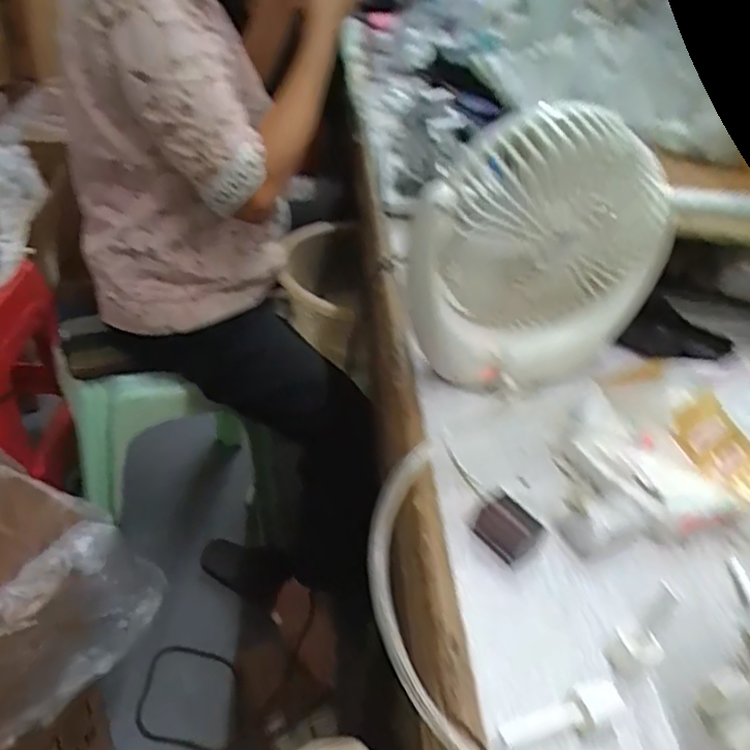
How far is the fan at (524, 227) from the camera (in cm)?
50.3
